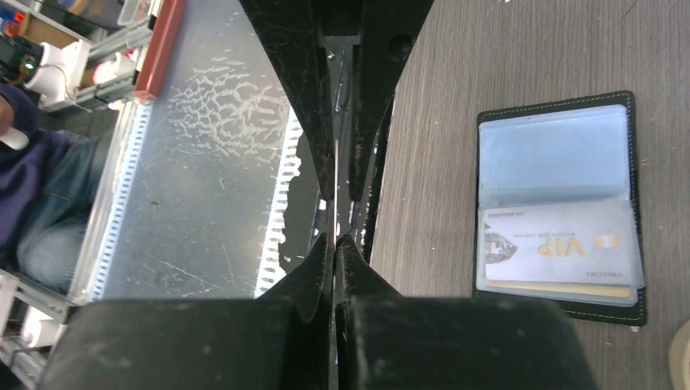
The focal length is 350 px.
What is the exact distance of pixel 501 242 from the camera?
25.9 centimetres

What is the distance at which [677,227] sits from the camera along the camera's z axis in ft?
0.715

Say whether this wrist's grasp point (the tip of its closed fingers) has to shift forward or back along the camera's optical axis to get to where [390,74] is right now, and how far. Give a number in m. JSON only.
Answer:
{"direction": "back", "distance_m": 0.031}

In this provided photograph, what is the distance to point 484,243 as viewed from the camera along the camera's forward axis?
26.6 cm

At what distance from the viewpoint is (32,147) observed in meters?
0.861

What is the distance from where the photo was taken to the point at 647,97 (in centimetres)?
24.2

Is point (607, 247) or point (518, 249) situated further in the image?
point (518, 249)

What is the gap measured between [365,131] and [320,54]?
3.2 cm

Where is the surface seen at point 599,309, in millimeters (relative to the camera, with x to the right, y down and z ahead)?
(167, 71, 224)

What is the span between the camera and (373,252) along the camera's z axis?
1.075 feet

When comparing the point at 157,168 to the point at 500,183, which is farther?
the point at 157,168

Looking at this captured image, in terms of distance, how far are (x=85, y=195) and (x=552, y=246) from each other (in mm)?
991

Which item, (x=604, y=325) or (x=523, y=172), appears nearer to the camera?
(x=604, y=325)

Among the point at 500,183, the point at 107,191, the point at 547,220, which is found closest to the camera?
the point at 547,220

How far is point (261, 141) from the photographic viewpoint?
43.9cm

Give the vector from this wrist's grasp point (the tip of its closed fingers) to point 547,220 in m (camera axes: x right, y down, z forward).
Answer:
(0.149, -0.003, 0.098)

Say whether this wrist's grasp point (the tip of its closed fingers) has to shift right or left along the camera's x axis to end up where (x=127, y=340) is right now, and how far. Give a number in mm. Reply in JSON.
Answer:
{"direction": "left", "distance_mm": 16}

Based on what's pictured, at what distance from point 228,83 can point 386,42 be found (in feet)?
1.488

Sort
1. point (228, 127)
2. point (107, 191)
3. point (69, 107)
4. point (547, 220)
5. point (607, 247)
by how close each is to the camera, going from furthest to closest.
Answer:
point (69, 107), point (107, 191), point (228, 127), point (547, 220), point (607, 247)

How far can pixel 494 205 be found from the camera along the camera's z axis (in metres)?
0.271

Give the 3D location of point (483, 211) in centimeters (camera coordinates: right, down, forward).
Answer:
(11.2, 1.0, 27.4)

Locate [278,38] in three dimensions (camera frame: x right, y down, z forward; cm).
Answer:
(-1.9, -4.9, 10.7)

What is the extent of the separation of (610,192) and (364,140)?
19.7 centimetres

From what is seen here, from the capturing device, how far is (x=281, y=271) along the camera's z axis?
37.4 cm

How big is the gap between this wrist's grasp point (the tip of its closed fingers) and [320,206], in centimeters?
22.2

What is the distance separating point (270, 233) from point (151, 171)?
297 mm

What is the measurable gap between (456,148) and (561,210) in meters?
0.097
